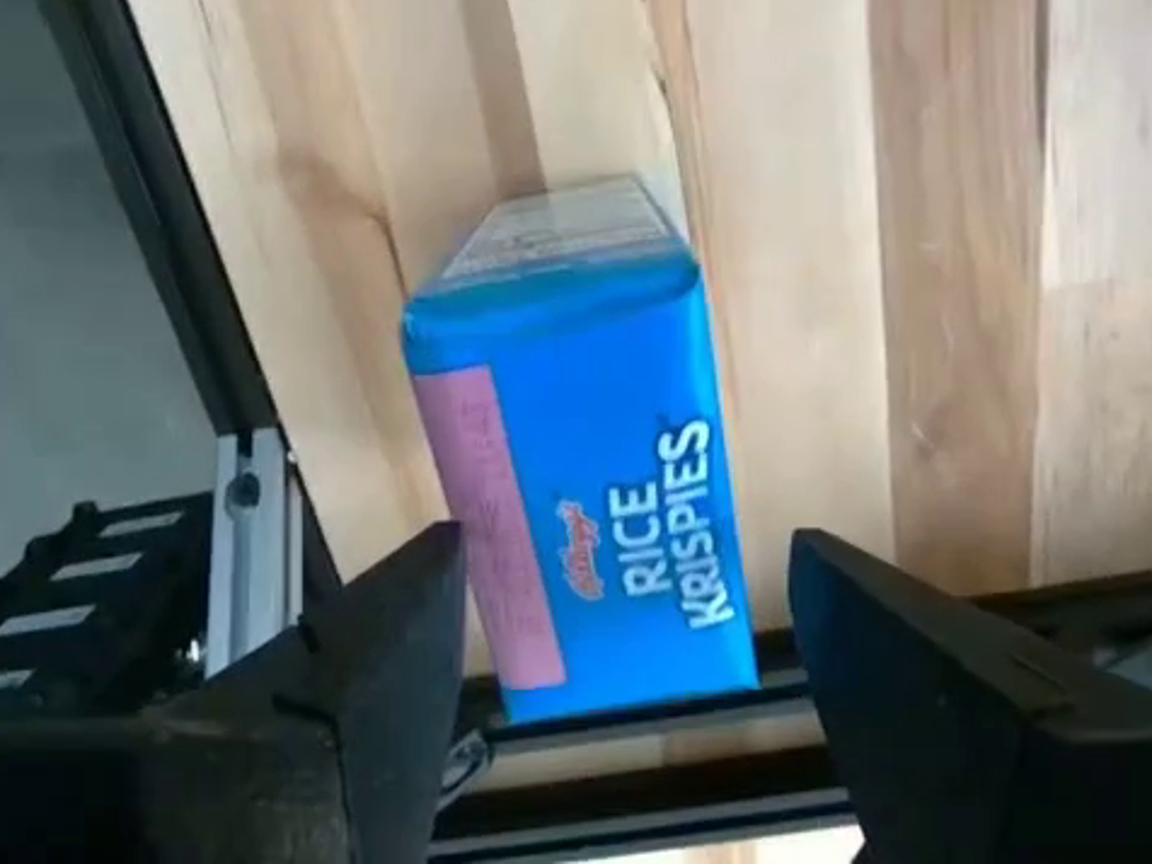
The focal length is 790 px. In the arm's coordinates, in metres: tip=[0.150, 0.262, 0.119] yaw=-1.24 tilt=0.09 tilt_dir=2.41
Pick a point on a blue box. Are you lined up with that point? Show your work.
Blue box: pixel (574, 453)
Where the gripper would land: (643, 559)
Gap right in the picture ≈ -0.009 m
Gap up in the picture ≈ 0.016 m
Picture right, in the arm's axes = (cos(yaw), sin(yaw)) = (cos(-1.24), sin(-1.24)) = (0.325, -0.946)
Picture up, in the arm's axes = (-sin(yaw), cos(yaw)) = (0.946, 0.325)
Move = gap right · picture right + gap up · picture up = -0.009 · (0.325, -0.946) + 0.016 · (0.946, 0.325) = (0.012, 0.014) m
Goal = tip + move = (0.150, 0.262) + (0.012, 0.014) = (0.162, 0.276) m
Distance to move = √(0.012² + 0.014²) = 0.018 m
Lined up (within 0.02 m)? 0.018 < 0.02, so yes
